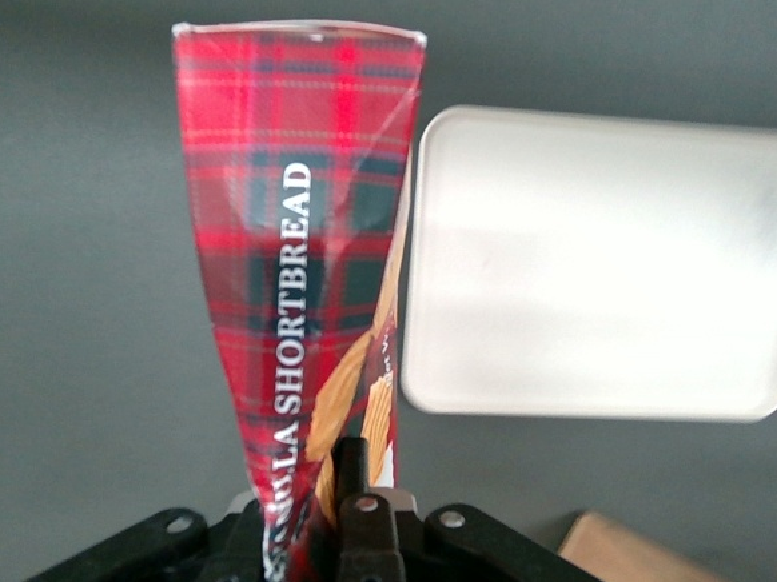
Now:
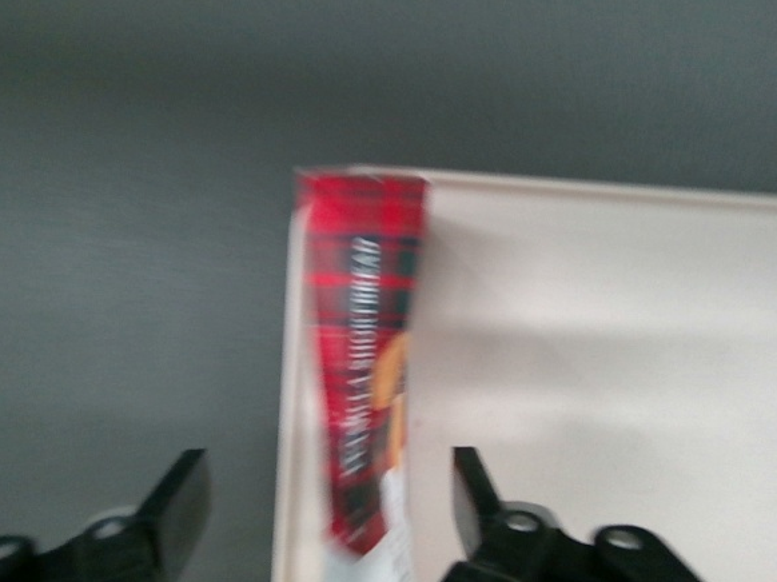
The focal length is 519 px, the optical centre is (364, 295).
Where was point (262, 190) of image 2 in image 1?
hidden
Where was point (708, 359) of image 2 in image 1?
[650, 232]
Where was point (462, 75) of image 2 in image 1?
[511, 52]
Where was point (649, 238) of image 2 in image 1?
[619, 157]
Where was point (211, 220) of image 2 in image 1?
hidden
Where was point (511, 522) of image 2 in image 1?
on the gripper
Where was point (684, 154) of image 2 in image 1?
[642, 104]
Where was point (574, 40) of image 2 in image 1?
[580, 31]
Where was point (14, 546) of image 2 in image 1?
on the gripper
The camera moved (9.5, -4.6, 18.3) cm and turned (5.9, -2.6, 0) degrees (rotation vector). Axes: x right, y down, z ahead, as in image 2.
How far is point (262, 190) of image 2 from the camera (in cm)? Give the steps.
In image 1: hidden, so can't triangulate
Depth ≈ 27.2 cm
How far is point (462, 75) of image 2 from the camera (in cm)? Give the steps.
In image 1: (511, 52)
Lens distortion: small
With the camera's turn undone = (511, 52) rotated by (-5.9, 2.6, 0) degrees = (530, 112)
Shift in x = 530 - 462 = 68 px
Pixels from centre = 530 - 364 = 166 px
Depth = (focal length · move right - pixels from centre · move ahead) / shift = (519 · 9.5 - 166 · 18.3) / 68 = (4930.5 - 3037.8) / 68 = 1892.7 / 68 = 27.8 cm
